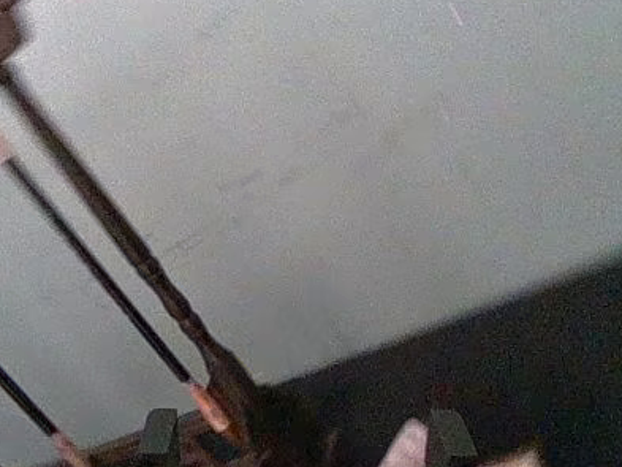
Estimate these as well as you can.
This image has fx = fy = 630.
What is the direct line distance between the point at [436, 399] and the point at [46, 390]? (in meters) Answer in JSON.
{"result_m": 0.424}
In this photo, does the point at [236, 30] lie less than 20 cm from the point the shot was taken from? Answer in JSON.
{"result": false}
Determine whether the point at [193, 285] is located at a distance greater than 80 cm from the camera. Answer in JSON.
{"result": false}
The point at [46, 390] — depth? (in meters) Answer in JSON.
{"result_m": 0.646}
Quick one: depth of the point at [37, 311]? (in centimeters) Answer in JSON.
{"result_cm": 59.2}
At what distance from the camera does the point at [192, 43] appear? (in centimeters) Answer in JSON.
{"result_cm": 43.6}
